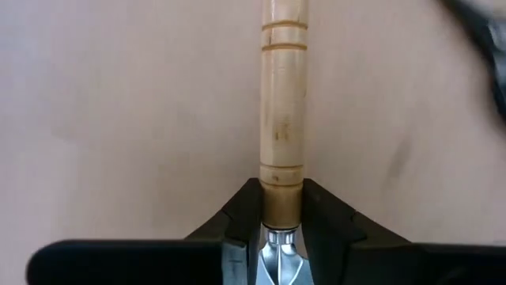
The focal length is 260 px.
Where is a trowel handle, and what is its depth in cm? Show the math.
Location: (283, 162)
Endpoints: (261, 113), (303, 114)
Apparent size = sqrt((303 - 261)^2 + (114 - 113)^2) = 42 px
True size ≈ 1.6 cm
Distance = focal length * true size / apparent size = 260 * 1.6 / 42 = 9.9 cm
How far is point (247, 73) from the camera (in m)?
0.13
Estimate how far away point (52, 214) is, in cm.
13.2
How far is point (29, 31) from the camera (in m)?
0.13
